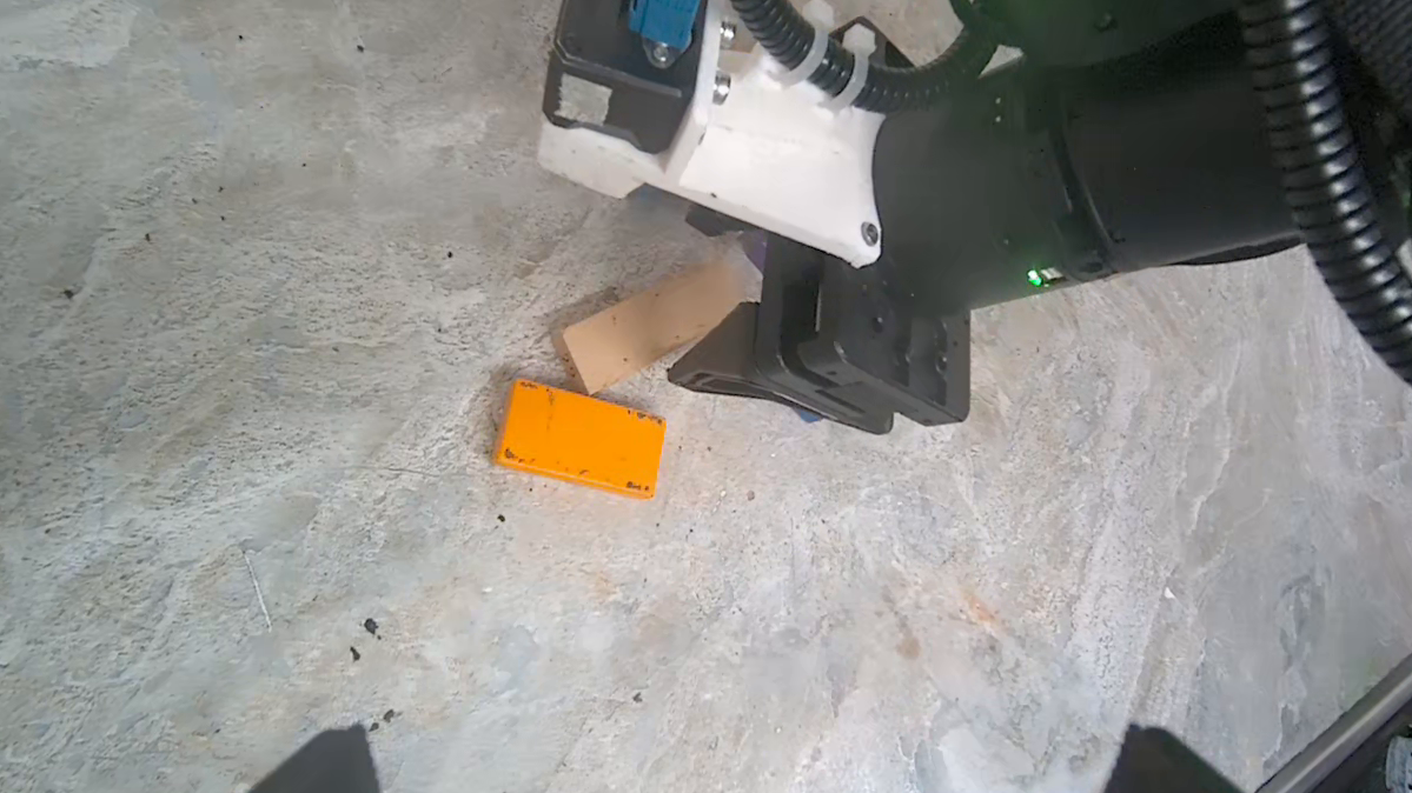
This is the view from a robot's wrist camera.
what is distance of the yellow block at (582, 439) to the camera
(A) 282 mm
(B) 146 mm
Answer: A
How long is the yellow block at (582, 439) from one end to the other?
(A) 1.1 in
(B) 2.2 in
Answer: B
